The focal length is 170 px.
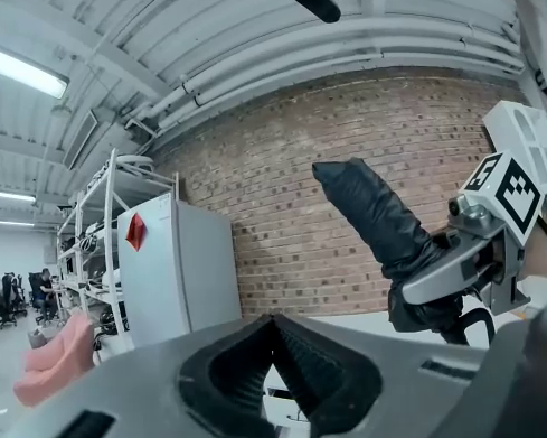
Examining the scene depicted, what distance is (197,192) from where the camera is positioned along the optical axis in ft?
4.648

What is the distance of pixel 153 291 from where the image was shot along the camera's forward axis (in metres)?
0.651

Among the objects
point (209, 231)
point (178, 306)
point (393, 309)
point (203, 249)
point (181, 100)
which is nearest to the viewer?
point (393, 309)

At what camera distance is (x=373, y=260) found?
0.943 metres

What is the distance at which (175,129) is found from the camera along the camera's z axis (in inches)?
62.83

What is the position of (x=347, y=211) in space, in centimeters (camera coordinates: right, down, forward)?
(8.8, -1.0, 19.4)

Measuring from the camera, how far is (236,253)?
1.226 m

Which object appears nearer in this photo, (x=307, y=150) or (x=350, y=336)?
(x=350, y=336)

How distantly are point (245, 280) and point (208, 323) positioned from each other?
460mm

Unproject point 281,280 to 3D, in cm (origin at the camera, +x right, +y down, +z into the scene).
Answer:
(5.5, 41.9, 110.2)

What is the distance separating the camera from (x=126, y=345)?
0.667 meters

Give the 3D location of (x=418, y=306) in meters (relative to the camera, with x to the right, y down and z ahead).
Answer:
(0.140, 0.081, 0.121)

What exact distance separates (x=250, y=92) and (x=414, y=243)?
169.4cm

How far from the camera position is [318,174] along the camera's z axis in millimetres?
220

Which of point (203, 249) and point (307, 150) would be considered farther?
point (307, 150)

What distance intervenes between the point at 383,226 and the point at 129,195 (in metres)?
1.841

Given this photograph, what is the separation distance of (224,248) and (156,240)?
0.449 m

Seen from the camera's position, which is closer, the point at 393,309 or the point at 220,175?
the point at 393,309

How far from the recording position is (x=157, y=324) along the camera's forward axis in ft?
2.066

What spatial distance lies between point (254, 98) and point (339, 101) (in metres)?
0.737

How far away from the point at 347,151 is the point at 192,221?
3.455 feet

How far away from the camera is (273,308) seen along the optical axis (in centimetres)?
109.2

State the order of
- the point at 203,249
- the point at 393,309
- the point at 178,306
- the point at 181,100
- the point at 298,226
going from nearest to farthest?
the point at 393,309 → the point at 178,306 → the point at 203,249 → the point at 298,226 → the point at 181,100
